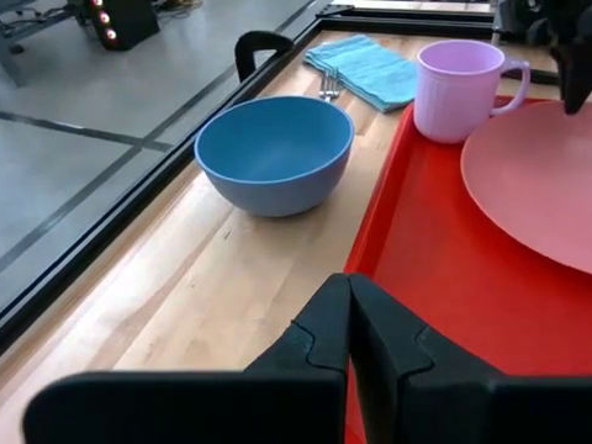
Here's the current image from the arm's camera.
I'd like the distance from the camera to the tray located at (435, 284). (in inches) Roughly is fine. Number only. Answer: 13
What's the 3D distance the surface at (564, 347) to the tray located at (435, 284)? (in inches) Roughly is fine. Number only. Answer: 4
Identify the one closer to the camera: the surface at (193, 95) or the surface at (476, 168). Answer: surface at (476, 168)
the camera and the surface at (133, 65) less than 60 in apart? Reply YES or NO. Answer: NO
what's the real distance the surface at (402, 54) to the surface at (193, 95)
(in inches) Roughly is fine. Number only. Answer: 92
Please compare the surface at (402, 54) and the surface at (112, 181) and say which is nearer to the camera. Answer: surface at (402, 54)
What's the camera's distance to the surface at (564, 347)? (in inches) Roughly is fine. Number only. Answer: 11
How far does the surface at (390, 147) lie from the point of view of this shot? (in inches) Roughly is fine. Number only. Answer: 17
